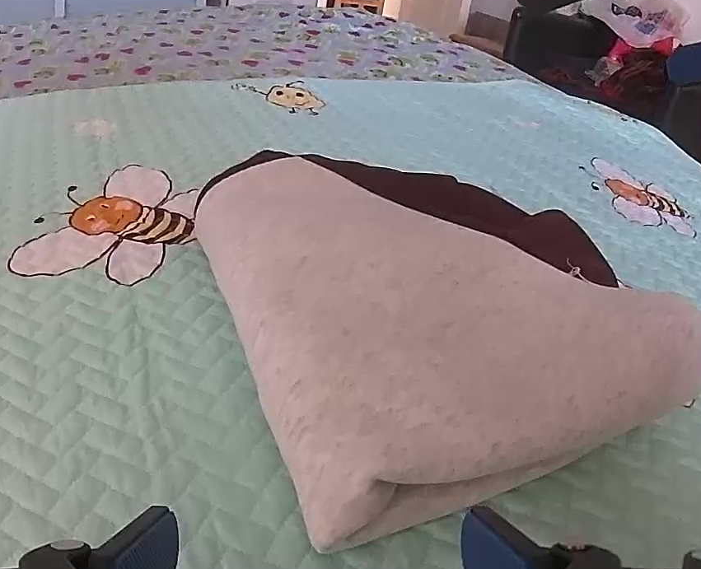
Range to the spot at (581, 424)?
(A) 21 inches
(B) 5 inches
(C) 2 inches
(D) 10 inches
D
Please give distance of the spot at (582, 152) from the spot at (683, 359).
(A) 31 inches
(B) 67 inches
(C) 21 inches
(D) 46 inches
C
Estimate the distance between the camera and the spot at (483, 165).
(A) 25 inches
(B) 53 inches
A
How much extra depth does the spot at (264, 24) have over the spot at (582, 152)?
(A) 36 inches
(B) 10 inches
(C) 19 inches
C
